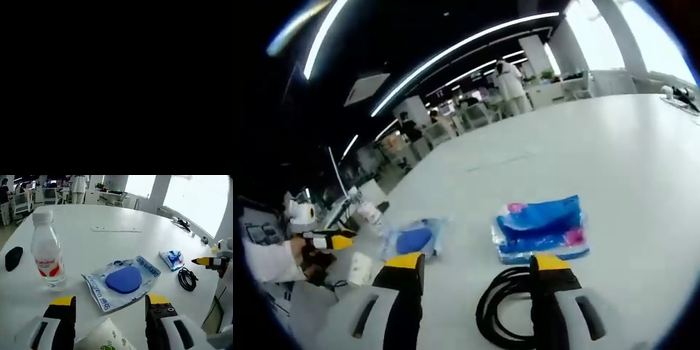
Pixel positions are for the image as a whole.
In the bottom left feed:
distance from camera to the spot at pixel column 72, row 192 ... 1.8 meters.
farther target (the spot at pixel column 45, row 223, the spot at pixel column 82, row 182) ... The spot at pixel column 82, row 182.
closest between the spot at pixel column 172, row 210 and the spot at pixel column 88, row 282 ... The spot at pixel column 88, row 282.
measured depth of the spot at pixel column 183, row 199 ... 1.7 meters.
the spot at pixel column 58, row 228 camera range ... 0.4 meters.
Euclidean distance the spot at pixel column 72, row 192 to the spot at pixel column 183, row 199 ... 2.9 meters.
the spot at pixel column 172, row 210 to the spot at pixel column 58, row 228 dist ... 2.8 meters.
